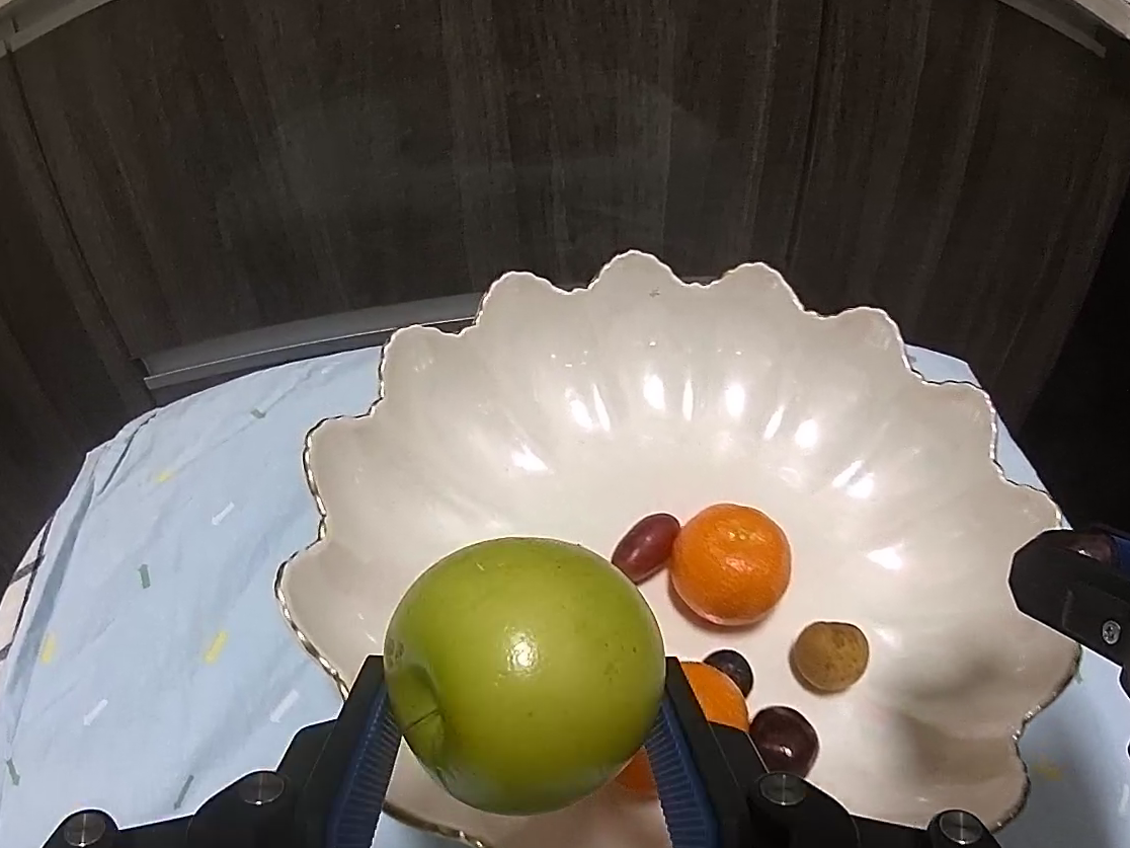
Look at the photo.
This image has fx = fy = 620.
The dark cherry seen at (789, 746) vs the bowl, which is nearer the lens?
The dark cherry.
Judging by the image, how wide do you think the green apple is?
4.4cm.
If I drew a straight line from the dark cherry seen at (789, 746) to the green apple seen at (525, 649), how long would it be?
13.5cm.
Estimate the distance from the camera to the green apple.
8.7cm.
